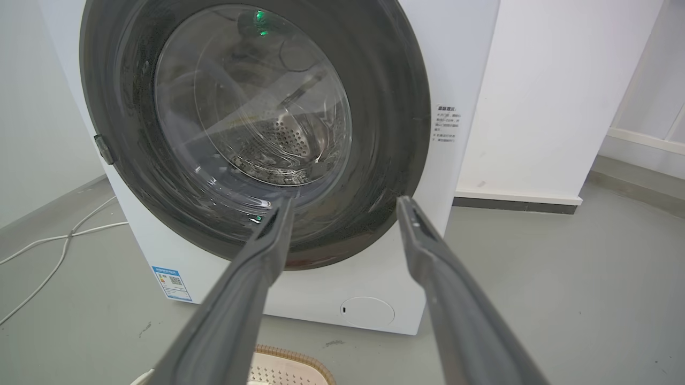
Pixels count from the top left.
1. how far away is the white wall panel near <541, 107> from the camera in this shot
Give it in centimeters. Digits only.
79.6
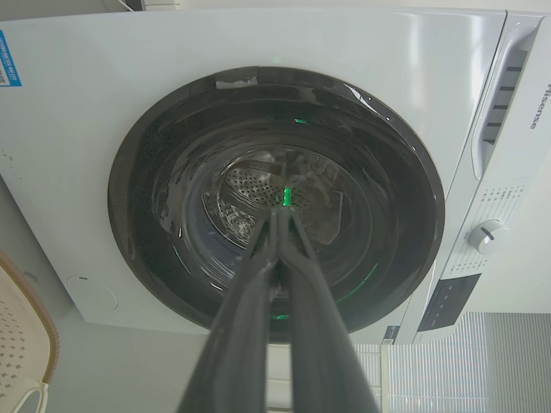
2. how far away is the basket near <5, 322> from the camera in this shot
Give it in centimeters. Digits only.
41.3
